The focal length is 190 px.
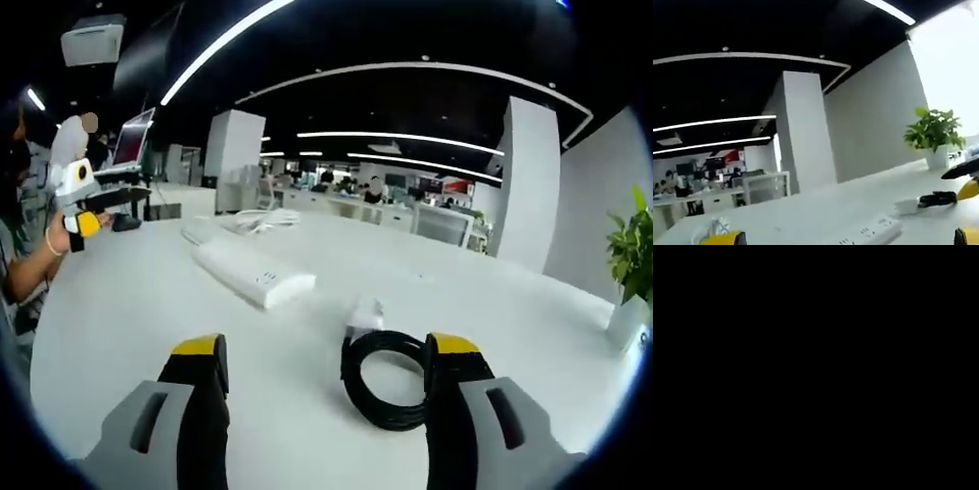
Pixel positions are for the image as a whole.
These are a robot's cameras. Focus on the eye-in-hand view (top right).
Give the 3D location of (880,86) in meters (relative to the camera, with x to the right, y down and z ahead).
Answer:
(1.070, -0.621, 2.961)

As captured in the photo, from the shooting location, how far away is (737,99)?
389.4cm

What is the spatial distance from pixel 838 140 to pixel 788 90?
162.4 centimetres

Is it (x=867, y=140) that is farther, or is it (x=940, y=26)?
(x=867, y=140)

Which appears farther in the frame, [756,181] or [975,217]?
[756,181]

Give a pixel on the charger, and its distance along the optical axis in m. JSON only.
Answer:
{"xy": [925, 200], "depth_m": 0.341}

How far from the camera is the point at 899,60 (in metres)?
2.601

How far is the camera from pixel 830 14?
2.167 m

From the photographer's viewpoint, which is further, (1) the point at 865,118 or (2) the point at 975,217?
(1) the point at 865,118

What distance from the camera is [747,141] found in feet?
18.595

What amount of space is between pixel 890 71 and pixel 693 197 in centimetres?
343.0

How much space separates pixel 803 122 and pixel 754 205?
2.206 meters

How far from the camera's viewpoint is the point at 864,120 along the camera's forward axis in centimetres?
332.1

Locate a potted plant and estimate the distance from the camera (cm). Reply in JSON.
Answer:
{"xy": [934, 135], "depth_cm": 83.3}

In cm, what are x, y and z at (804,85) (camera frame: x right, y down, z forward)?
(-21.0, -65.6, 323.2)

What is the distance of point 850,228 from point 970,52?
8.326 ft

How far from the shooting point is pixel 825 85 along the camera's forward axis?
4150 millimetres

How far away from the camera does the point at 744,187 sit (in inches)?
56.01

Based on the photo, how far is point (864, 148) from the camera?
332.1 centimetres
